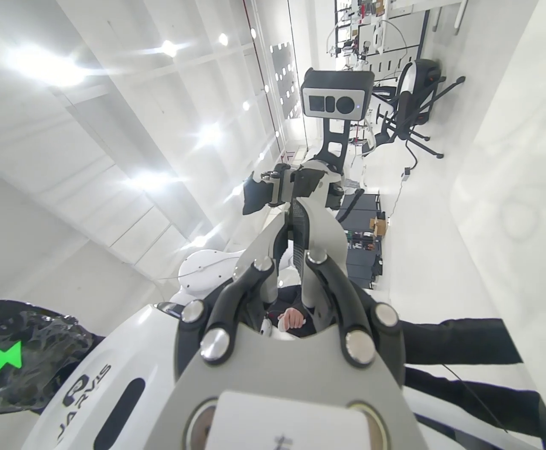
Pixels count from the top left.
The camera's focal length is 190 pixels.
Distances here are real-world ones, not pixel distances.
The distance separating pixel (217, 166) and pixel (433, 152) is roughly 13.3ft.
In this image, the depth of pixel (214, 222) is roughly 14.5ft.
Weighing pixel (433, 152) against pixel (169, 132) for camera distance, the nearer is pixel (433, 152).
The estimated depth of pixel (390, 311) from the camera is 0.2ft.
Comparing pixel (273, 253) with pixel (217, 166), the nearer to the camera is pixel (273, 253).
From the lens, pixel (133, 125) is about 10.0ft away.
